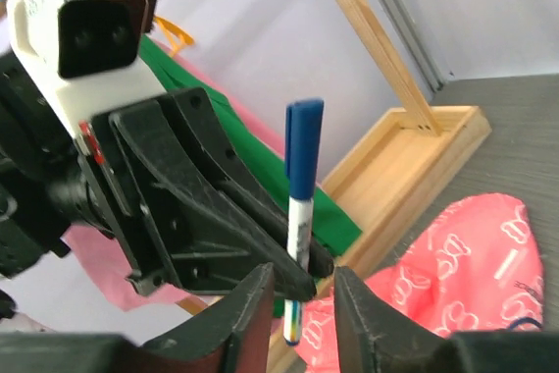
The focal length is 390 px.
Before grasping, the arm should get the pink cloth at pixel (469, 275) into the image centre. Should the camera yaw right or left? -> right
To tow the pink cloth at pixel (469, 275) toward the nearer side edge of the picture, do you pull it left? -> no
